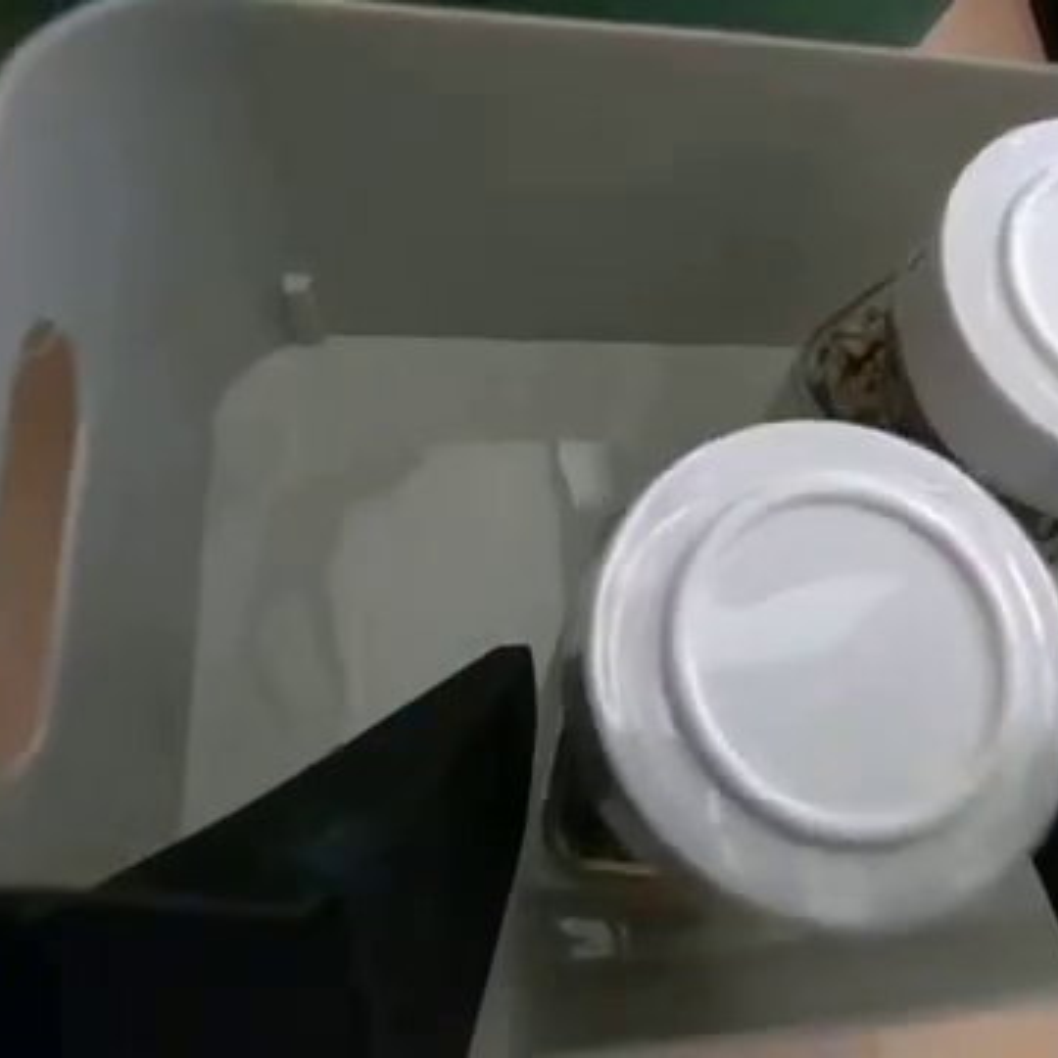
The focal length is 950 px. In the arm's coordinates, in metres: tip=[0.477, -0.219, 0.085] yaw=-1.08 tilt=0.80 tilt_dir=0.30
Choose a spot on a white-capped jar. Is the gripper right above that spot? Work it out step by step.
White-capped jar: at (827, 653)
Where the gripper would land: (761, 686)
Error right in the image ≈ -0.004 m
Error up in the image ≈ -0.005 m (as if seen from straight overhead; perspective puts the point's pixel above the landing spot)
Image right, in the arm's axes = (cos(yaw), sin(yaw)) = (cos(-1.08), sin(-1.08)) = (0.471, -0.882)
Image up, in the arm's axes = (-sin(yaw), cos(yaw)) = (0.882, 0.471)
Move = error right × image right + error up × image up = -0.004 × (0.471, -0.882) + (-0.005) × (0.882, 0.471) = (-0.006, 0.001) m
Goal = tip + move = (0.477, -0.219) + (-0.006, 0.001) = (0.471, -0.218) m
Distance to move = √((-0.006)² + 0.001²) = 0.006 m
Lined up (within 0.02 m)? 0.006 < 0.02, so yes
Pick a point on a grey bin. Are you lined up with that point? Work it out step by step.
Grey bin: at (119, 386)
Where the gripper would land: (761, 686)
Error right in the image ≈ -0.090 m
Error up in the image ≈ 0.049 m
Image right, in the arm's axes = (cos(yaw), sin(yaw)) = (cos(-1.08), sin(-1.08)) = (0.471, -0.882)
Image up, in the arm's axes = (-sin(yaw), cos(yaw)) = (0.882, 0.471)
Move = error right × image right + error up × image up = -0.090 × (0.471, -0.882) + 0.049 × (0.882, 0.471) = (0.001, 0.102) m
Goal = tip + move = (0.477, -0.219) + (0.001, 0.102) = (0.478, -0.117) m
Distance to move = √(0.001² + 0.102²) = 0.102 m
Lined up (within 0.02 m)? 0.102 ≥ 0.02, so no
